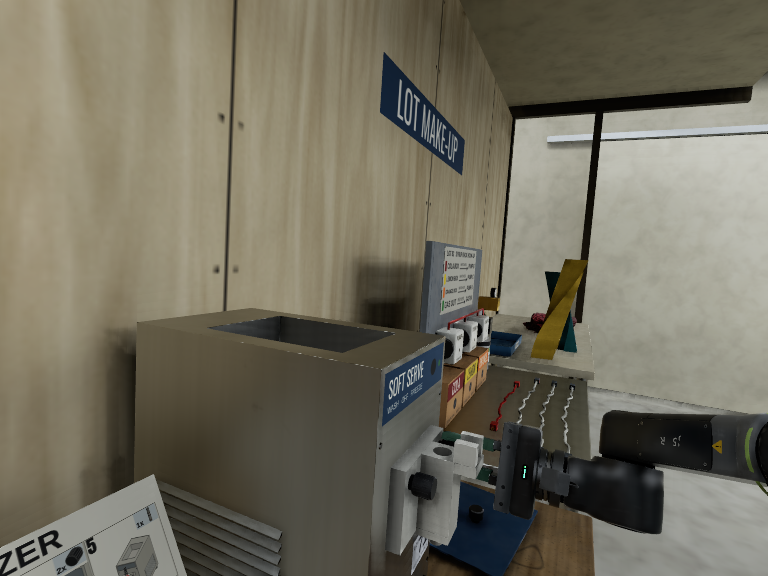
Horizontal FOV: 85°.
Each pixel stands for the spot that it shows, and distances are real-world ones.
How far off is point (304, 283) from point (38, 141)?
0.647 meters

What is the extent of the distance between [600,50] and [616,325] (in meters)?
2.703

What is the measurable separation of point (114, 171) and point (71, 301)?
0.206 m

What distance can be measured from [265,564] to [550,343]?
1.828 m

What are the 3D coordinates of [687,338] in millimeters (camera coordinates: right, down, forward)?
(2934, 488, 4074)

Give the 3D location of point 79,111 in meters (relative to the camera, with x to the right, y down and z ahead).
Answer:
(-0.432, -0.251, 0.598)

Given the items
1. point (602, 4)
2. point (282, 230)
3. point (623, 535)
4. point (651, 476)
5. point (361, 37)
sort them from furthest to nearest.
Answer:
point (602, 4) > point (623, 535) > point (361, 37) > point (282, 230) > point (651, 476)

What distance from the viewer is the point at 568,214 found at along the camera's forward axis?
14.867 feet

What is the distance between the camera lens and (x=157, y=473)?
616 mm

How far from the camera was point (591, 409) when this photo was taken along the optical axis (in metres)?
3.806

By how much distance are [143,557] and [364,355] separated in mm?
332

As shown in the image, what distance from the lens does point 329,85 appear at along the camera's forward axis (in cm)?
114.8

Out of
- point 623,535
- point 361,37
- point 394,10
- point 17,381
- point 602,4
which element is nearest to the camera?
point 17,381

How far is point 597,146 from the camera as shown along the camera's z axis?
3469 millimetres

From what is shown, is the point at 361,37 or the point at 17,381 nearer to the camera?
the point at 17,381

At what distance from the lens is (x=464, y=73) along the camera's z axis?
228.3 centimetres

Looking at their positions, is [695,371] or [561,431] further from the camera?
[695,371]

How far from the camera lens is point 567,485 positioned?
46.8 centimetres

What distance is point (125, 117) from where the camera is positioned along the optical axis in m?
0.658

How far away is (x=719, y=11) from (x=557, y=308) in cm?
179.7

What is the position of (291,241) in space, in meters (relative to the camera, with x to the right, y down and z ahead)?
(-0.233, -0.117, 1.061)

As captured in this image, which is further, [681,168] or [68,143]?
[681,168]

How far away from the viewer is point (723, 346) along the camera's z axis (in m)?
3.959
